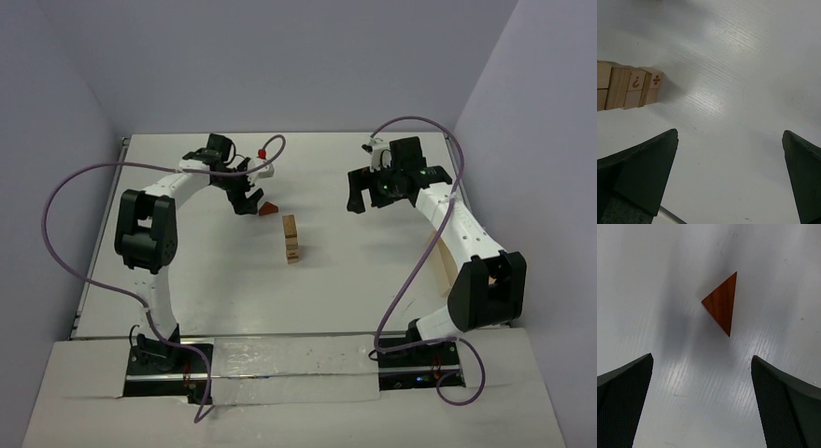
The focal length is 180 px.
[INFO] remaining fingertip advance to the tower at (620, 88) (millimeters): 100
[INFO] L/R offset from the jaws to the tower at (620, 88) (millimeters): left: 154
